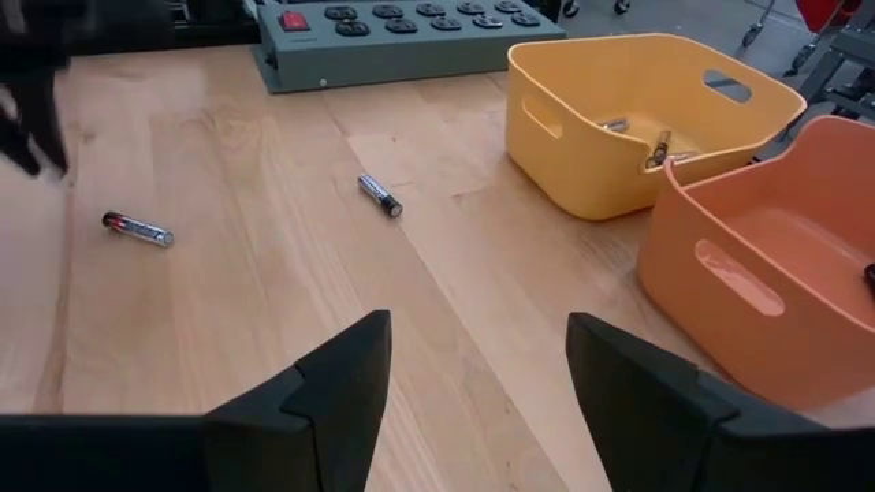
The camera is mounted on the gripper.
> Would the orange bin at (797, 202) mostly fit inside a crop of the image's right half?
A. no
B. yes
B
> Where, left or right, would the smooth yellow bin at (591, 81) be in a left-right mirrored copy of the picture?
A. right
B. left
B
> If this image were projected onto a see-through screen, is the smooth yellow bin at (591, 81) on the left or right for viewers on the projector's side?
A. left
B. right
B
